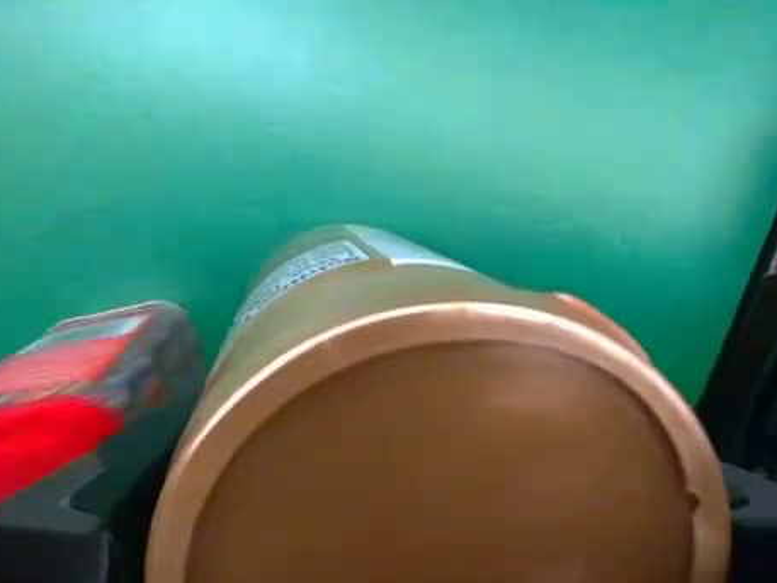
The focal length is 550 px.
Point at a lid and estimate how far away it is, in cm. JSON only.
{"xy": [459, 464], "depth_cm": 6.0}
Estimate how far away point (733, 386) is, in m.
0.182
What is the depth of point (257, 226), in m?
0.169
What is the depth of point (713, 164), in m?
0.174
